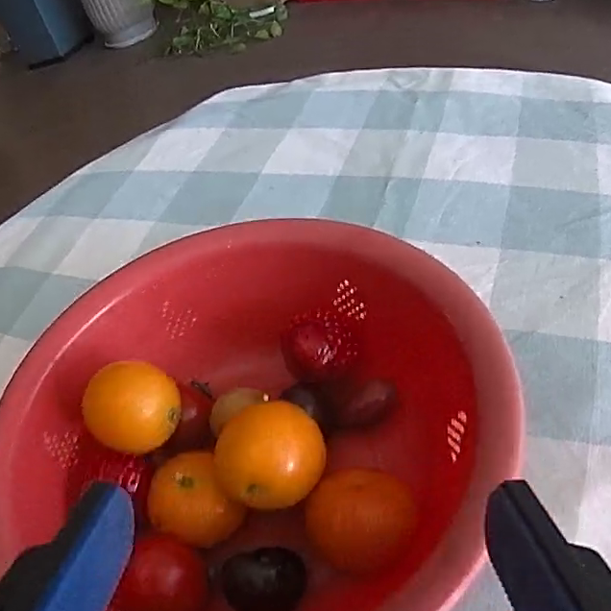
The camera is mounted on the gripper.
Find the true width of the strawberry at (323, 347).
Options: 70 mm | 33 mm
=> 33 mm
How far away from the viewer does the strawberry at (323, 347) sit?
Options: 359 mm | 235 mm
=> 235 mm
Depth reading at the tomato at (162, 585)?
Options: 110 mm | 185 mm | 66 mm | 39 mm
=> 185 mm
